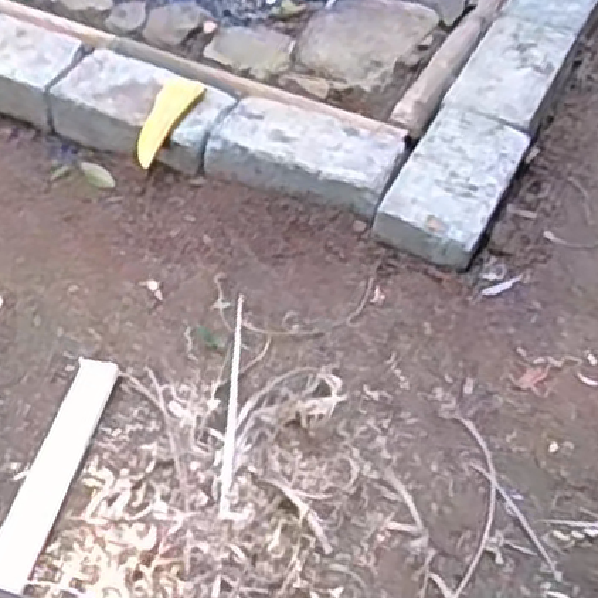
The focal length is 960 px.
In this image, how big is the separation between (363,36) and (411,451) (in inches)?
23.49

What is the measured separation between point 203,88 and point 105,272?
25.6cm

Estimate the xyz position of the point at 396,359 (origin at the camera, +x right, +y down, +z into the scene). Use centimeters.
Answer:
(9.4, 5.8, 93.5)

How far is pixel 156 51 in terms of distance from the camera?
47.82 inches

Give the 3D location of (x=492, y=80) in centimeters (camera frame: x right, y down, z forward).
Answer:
(23.0, -26.1, 114.7)

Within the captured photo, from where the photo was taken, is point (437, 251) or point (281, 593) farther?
point (437, 251)

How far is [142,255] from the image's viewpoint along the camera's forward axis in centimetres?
104.6

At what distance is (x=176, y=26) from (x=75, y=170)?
10.33 inches

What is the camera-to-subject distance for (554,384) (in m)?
0.93

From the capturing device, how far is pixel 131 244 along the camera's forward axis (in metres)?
1.06

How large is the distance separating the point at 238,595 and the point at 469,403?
0.949ft

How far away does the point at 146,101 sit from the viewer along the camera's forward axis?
1.12 meters

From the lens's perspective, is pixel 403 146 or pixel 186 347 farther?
pixel 403 146

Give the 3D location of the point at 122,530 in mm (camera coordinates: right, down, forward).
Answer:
(-146, 192, 796)

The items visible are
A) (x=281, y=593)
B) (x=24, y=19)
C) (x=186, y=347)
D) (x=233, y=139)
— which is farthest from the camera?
(x=24, y=19)

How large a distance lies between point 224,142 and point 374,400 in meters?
0.35

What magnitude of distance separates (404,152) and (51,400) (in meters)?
0.46

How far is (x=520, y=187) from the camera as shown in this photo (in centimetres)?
109.9

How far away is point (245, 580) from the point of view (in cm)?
77.3

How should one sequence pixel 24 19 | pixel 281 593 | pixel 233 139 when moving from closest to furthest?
pixel 281 593 → pixel 233 139 → pixel 24 19

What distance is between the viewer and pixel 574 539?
2.693ft

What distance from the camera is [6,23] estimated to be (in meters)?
1.21
